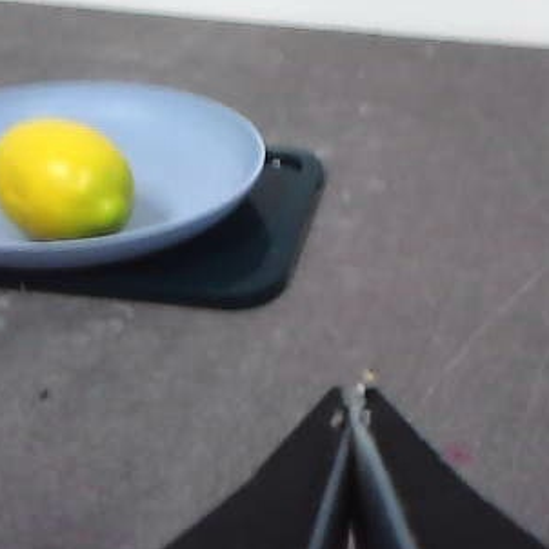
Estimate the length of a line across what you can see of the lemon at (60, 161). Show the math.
Actual span ≈ 5.8 cm
Edge pixels: (60, 119), (60, 239)
Apparent span = 239 - 119 = 120 px
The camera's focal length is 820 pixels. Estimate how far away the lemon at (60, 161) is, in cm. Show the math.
Depth = focal length · actual span / apparent span = 820 · 5.8 / 120 = 39.6 cm
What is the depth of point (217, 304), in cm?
37.5
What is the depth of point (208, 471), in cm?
29.1
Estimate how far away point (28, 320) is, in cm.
36.1
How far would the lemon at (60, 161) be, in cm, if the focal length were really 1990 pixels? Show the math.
Depth = focal length · actual span / apparent span = 1990 · 5.8 / 120 = 96.2 cm
